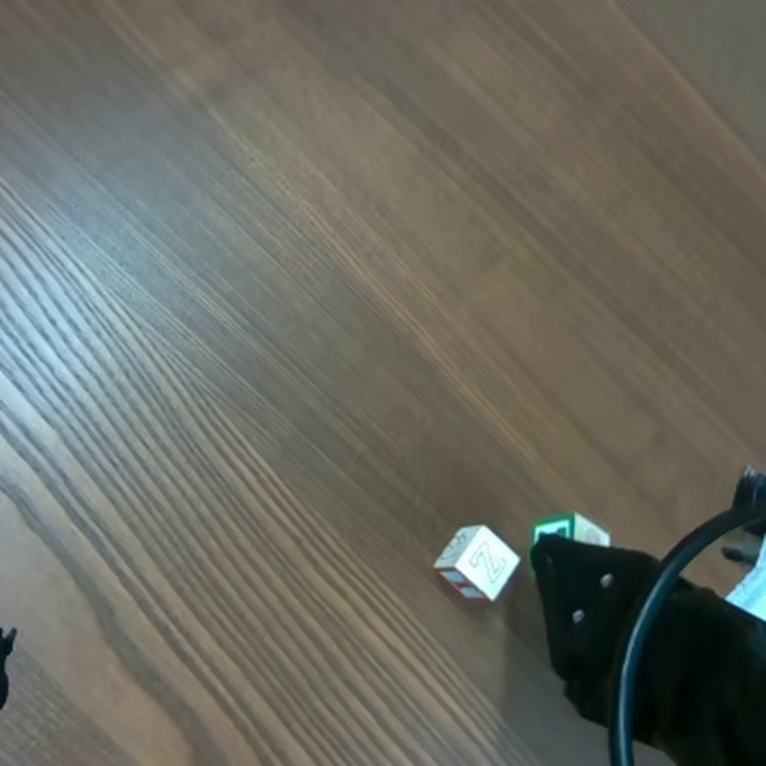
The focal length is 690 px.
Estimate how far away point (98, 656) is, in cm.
33.8
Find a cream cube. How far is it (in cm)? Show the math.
Location: (475, 562)
Endpoints: (455, 588), (499, 539)
Size in pixels = √((499 - 455)² + (588 - 539)²) = 66 px
True size ≈ 3.7 cm
Depth = focal length · true size / size in pixels = 690 · 3.7 / 66 = 38.7 cm
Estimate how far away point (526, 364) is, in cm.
46.0
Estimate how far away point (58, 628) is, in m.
0.34
